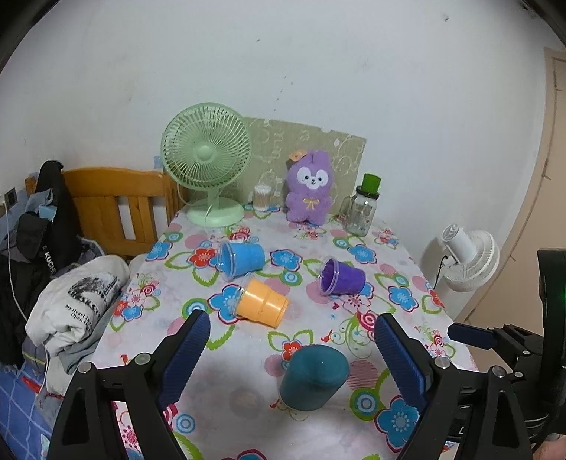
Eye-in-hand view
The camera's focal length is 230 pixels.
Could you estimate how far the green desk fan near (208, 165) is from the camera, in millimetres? 482 mm.
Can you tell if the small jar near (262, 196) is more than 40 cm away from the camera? Yes.
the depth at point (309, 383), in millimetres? It's roughly 183 mm from the lens.
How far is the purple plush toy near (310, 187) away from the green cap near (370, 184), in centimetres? Somewhere around 17.4 cm.
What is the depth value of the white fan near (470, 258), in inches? Estimated at 26.3 in.
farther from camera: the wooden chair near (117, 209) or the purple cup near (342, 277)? I think the wooden chair.
